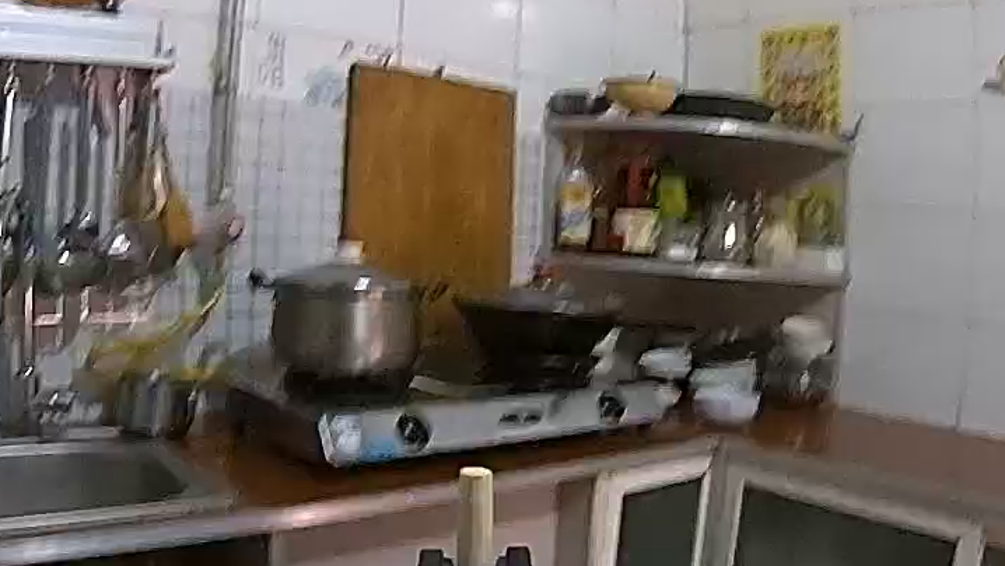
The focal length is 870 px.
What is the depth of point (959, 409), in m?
1.756
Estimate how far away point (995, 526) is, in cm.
117.2
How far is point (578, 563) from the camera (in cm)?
146.3
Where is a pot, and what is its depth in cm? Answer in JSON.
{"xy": [343, 322], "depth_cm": 131.2}
